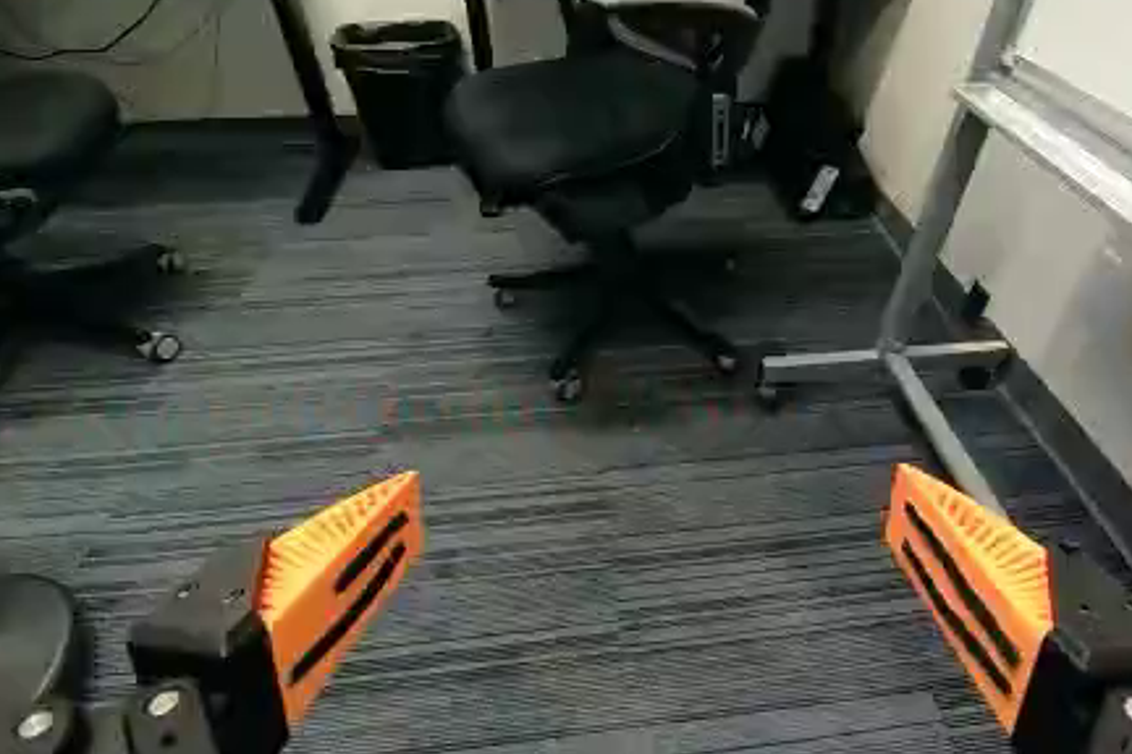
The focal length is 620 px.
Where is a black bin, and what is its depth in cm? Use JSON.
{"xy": [399, 87], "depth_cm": 198.9}
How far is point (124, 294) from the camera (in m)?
1.551
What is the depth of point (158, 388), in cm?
133.3
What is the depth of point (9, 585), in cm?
89.6
